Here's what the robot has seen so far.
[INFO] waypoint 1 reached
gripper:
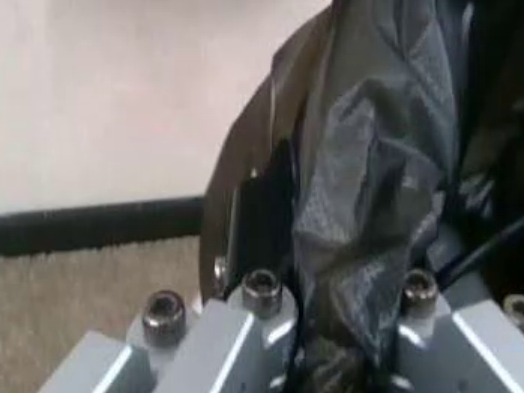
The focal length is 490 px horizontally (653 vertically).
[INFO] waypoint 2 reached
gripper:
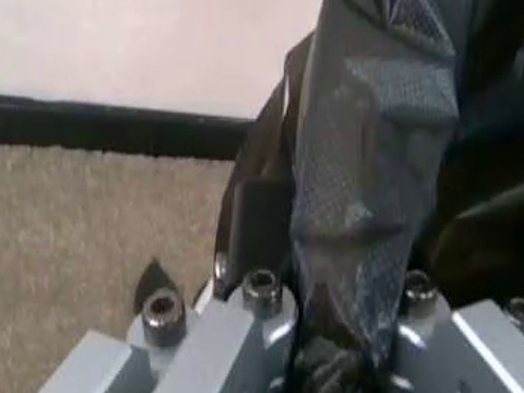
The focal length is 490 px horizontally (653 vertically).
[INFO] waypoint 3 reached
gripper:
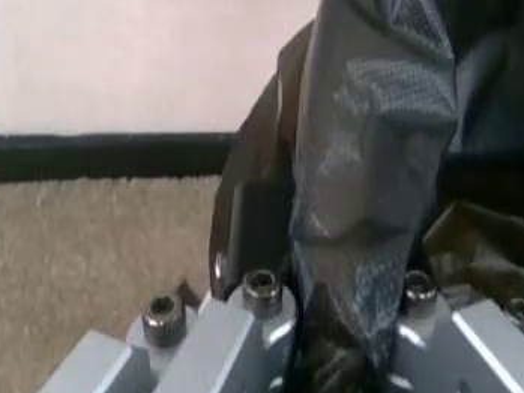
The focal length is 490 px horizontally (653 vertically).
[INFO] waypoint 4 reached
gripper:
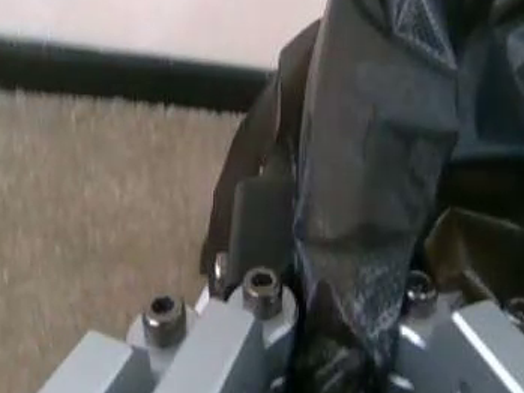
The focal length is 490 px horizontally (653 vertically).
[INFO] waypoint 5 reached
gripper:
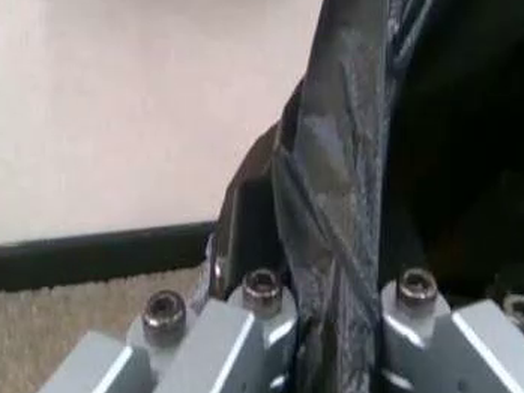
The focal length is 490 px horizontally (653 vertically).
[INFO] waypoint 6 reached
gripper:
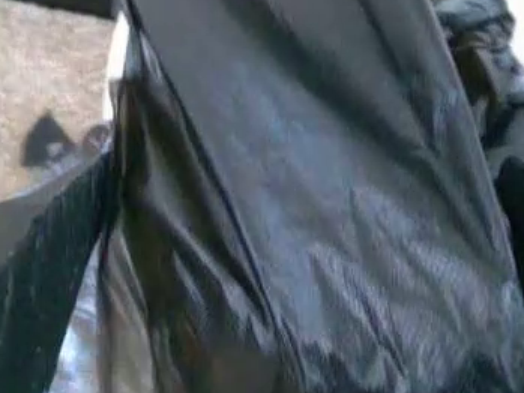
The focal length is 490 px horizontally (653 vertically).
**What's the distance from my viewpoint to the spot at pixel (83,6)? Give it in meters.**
0.514 meters

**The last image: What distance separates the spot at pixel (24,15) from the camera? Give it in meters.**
0.481 meters

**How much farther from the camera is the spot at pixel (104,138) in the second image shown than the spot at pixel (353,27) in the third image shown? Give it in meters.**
0.452 meters

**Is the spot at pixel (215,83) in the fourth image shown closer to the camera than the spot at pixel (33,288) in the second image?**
no

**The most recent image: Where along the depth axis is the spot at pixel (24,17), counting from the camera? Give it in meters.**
0.481 meters

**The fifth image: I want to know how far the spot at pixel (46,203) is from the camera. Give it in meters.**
0.501 meters

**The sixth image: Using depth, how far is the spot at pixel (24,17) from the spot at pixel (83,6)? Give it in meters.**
0.060 meters

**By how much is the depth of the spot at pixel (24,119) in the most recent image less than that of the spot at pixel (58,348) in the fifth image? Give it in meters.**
0.075 meters

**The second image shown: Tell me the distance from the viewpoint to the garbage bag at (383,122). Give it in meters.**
0.087 meters

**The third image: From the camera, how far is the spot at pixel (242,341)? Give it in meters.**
0.080 meters

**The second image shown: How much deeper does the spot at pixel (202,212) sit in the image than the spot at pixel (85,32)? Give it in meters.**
0.110 meters

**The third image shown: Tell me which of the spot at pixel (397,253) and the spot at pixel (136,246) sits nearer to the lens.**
the spot at pixel (397,253)

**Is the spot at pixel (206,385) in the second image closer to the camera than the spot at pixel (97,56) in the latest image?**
yes

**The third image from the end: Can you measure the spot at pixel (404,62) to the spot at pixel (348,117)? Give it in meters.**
0.013 meters

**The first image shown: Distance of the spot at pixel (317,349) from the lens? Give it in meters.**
0.091 meters

